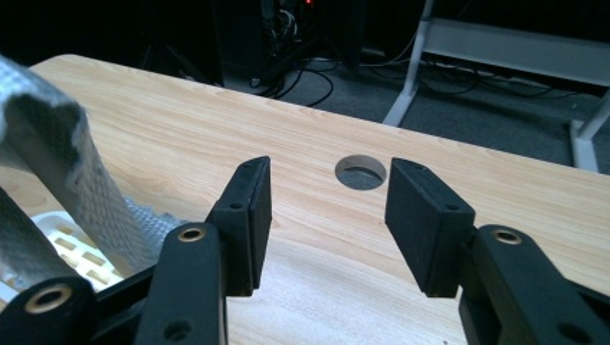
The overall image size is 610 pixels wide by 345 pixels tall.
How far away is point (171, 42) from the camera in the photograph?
54.13 inches

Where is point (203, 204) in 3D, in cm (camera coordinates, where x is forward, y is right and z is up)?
(28.1, -9.1, -2.9)

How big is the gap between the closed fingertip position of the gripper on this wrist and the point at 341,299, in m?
0.13

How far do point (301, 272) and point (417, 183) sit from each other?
0.16 meters

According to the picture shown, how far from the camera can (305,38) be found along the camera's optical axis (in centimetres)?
178.3

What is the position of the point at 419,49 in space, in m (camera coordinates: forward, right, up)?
(1.352, 0.499, 0.533)

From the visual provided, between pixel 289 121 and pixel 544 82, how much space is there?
1.76m

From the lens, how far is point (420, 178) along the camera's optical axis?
0.09 meters

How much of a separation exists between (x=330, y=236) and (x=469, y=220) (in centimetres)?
18.5

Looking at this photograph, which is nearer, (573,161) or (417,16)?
(573,161)

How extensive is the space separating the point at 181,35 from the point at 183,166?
49.87 inches

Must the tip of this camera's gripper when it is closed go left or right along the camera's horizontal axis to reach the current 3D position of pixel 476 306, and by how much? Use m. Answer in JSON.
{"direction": "right", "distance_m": 0.030}

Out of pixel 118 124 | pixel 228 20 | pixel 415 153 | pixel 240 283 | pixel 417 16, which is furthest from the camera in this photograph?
pixel 417 16

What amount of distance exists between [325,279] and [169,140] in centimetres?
23.7

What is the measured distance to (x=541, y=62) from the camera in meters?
1.22

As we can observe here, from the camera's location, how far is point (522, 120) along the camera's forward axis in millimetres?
1402

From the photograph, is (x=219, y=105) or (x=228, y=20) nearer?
(x=219, y=105)

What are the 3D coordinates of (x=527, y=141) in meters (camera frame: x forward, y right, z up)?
(1.295, 0.930, 0.128)

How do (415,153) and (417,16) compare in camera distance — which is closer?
(415,153)

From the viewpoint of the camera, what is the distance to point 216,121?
0.37 metres

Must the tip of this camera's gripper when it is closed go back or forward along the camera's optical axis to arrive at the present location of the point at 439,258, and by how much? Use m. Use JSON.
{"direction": "back", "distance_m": 0.035}

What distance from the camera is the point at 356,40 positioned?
4.499ft

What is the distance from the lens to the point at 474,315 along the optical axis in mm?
68

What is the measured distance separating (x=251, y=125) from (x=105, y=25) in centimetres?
127.3

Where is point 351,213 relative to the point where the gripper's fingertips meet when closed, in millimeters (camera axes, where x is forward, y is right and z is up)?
(157, 32, -29)

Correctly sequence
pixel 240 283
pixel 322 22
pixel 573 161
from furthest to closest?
1. pixel 322 22
2. pixel 573 161
3. pixel 240 283

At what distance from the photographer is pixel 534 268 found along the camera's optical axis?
0.06 meters
